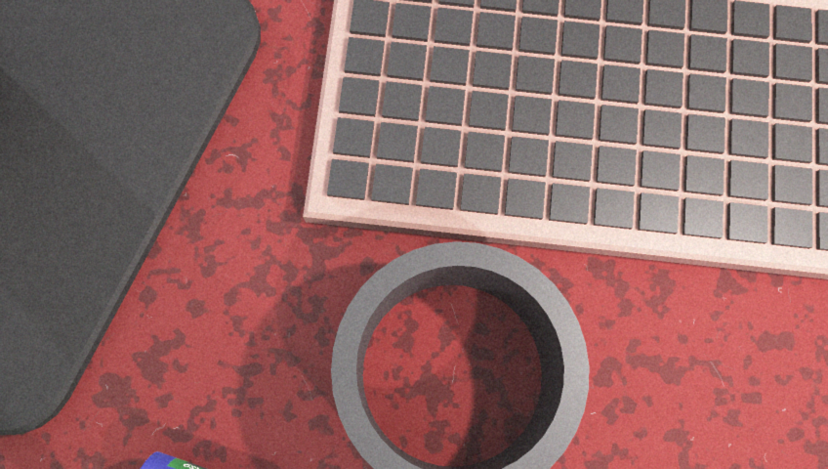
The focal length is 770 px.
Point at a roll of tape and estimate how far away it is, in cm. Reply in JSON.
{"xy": [509, 288], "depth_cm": 30.5}
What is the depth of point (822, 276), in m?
0.333
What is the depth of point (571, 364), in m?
0.283
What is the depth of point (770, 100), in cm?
34.3
